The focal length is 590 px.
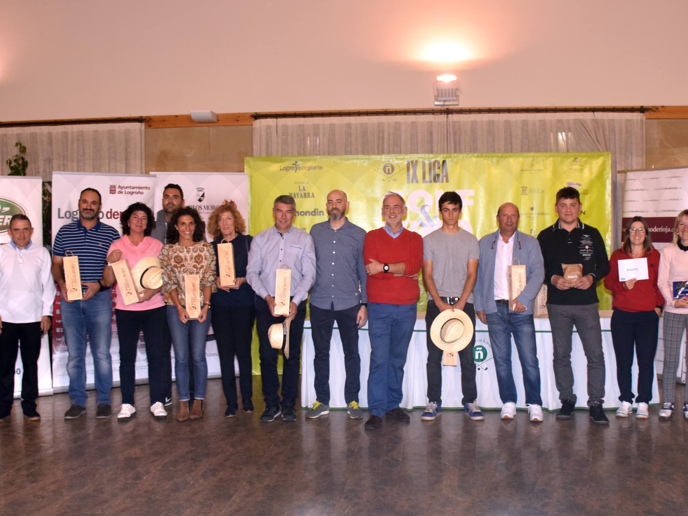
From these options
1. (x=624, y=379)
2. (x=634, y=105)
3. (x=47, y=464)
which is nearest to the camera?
(x=47, y=464)

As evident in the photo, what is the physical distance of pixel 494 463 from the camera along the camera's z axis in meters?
3.37

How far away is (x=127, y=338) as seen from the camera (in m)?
4.42

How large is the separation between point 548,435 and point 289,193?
11.6 ft

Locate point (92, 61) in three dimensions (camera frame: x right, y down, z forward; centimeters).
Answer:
(-302, -237, 726)

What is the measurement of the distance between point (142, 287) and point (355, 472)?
2.03m

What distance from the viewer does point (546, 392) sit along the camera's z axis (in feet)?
14.4

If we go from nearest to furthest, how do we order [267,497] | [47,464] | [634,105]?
[267,497] → [47,464] → [634,105]

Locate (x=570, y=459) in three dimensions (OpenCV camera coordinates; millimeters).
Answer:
(1323, 1175, 3415)

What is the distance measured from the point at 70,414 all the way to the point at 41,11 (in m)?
5.27

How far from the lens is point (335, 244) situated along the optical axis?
4177mm

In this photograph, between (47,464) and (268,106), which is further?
(268,106)

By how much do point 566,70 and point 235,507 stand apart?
601 cm

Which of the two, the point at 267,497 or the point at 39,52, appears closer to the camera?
the point at 267,497

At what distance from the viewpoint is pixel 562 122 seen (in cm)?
678

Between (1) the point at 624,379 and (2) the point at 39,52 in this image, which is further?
(2) the point at 39,52

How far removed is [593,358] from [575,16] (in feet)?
14.7

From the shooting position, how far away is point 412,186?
6.19 meters

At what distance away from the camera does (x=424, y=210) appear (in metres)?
6.20

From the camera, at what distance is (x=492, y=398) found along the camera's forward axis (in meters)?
4.48

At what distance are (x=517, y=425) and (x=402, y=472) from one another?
1.19 metres

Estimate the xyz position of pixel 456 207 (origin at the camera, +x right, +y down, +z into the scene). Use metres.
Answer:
(0.79, -0.35, 4.11)

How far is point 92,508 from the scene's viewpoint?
2926 mm
